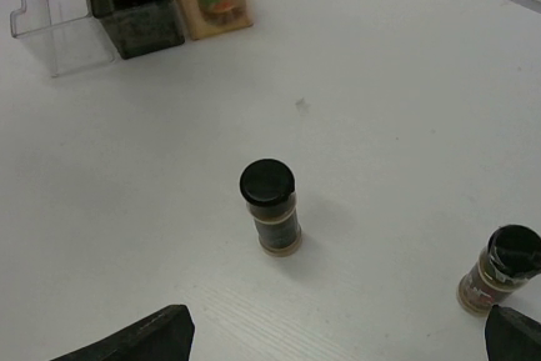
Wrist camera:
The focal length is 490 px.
Input: How far should the jaws open to grab the black-capped spice jar near (266,181) in metres?
Output: Approx. 0.034 m
Input: How much distance separates the camera from the black-capped spice jar near (266,181) in metres?
Output: Approx. 0.363 m
